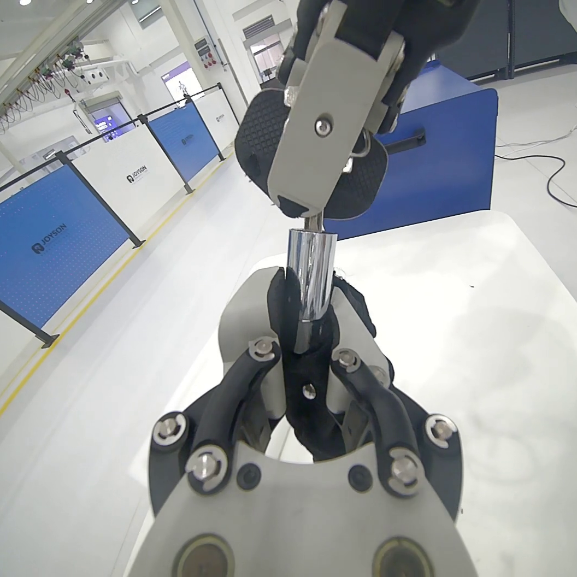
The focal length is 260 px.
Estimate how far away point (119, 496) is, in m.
0.993
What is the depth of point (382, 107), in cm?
8.6
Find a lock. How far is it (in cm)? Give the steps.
Pixel: (311, 275)
Edges: (305, 322), (313, 230)
Size in pixels = sqrt((313 - 305)^2 + (322 - 230)^2) = 92 px
Physical size: about 3.6 cm
Depth = focal length * physical size / size in pixels = 260 * 3.6 / 92 = 10.2 cm
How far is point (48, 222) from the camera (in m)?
2.288
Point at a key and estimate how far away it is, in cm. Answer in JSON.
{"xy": [315, 219], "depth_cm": 10.2}
